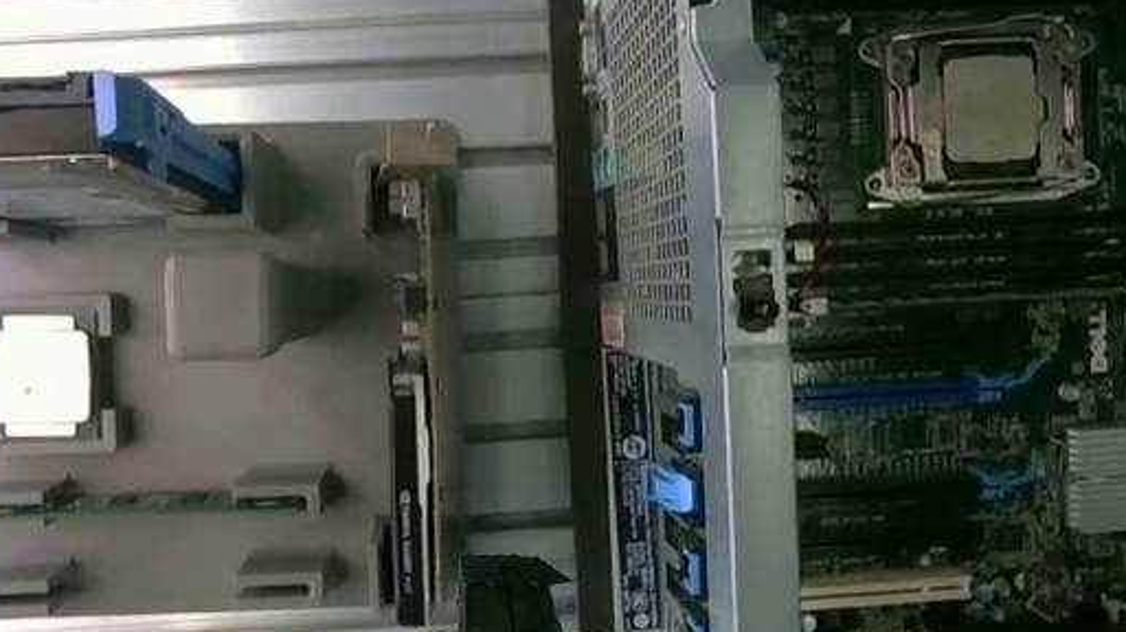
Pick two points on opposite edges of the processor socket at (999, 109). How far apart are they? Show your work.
Physical size ~ 8.2 cm
Endpoints: (885, 114), (1078, 107)
Size in pixels = sqrt((1078 - 885)**2 + (114 - 107)**2) = 193 px
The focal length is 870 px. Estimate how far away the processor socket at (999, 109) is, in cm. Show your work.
Depth = focal length * physical size / size in pixels = 870 * 8.2 / 193 = 37.0 cm
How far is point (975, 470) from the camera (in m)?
0.365
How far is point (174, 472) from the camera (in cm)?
37.0
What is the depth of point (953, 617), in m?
0.363
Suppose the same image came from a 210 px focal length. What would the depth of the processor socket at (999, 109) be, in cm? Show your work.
Depth = focal length * physical size / size in pixels = 210 * 8.2 / 193 = 8.9 cm
